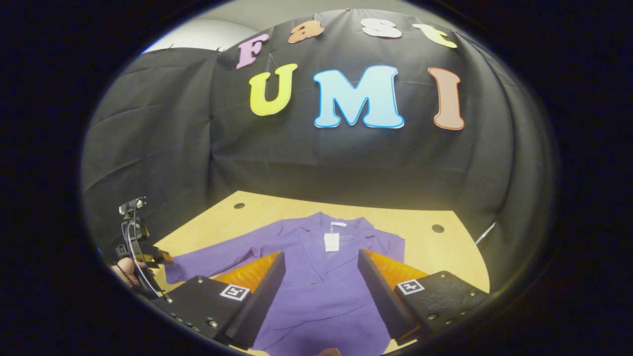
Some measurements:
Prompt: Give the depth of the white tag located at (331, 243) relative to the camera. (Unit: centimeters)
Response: roughly 43 cm

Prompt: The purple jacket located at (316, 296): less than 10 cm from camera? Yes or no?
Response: no

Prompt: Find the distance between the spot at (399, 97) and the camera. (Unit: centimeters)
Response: roughly 45 cm

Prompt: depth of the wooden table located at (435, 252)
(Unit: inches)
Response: roughly 13 in

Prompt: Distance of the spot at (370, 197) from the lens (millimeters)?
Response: roughly 634 mm

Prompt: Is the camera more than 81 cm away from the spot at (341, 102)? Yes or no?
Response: no

